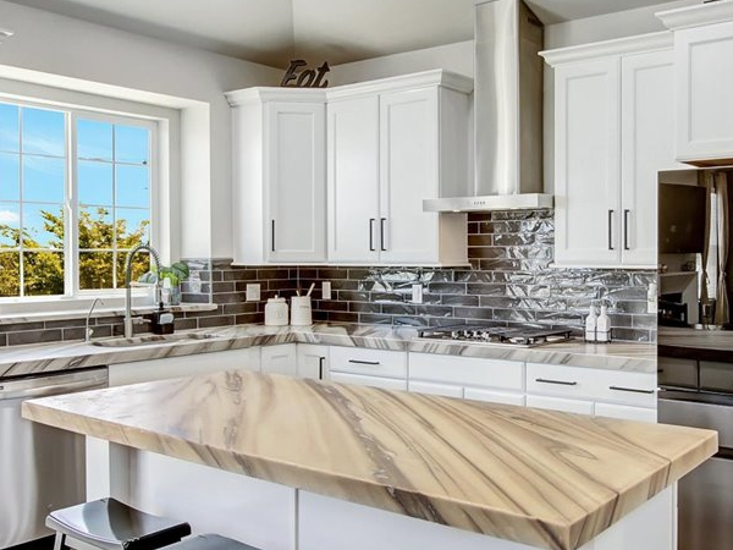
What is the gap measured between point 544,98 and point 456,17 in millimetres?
723

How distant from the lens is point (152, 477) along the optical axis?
102 inches

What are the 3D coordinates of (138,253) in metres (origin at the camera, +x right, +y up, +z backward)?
(-1.40, 0.13, -5.10)

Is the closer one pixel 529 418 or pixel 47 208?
pixel 529 418

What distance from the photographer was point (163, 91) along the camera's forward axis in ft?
16.3

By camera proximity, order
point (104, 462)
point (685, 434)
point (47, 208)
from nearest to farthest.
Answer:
1. point (685, 434)
2. point (104, 462)
3. point (47, 208)

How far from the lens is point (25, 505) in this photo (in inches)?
145

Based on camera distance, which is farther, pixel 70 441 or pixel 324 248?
pixel 324 248

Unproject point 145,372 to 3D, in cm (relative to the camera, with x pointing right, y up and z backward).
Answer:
(-113, -51, -421)

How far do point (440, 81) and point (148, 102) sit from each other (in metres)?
1.85

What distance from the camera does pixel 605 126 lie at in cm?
396

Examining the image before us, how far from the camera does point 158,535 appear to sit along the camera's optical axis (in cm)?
221

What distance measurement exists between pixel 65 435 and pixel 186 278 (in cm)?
154

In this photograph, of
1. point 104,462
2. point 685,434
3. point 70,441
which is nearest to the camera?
point 685,434

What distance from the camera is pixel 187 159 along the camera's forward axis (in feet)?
17.5

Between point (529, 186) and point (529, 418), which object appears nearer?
point (529, 418)

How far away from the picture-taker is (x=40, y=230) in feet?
15.3

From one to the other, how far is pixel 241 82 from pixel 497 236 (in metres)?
2.05

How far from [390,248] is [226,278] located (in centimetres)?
118

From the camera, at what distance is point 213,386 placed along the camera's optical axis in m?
2.75

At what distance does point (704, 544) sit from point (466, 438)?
5.43 ft

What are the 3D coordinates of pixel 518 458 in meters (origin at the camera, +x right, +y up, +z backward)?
(0.33, -0.40, -1.69)

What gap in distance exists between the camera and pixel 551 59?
413cm
